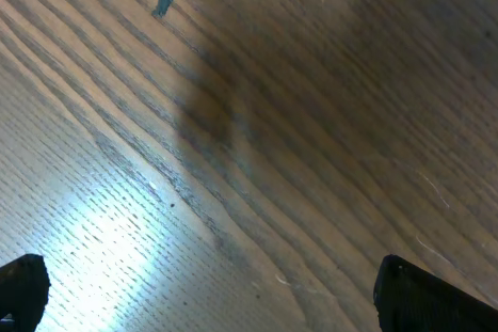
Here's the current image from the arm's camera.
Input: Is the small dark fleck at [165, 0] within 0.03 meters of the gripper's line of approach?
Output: Nope
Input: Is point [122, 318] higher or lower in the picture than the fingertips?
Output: Lower
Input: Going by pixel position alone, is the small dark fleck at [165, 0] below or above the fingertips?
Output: Above
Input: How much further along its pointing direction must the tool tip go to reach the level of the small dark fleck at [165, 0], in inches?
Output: About 4.2 inches
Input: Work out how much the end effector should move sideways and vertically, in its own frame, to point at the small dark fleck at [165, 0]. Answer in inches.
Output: 0.7 inches to the left; 2.5 inches up
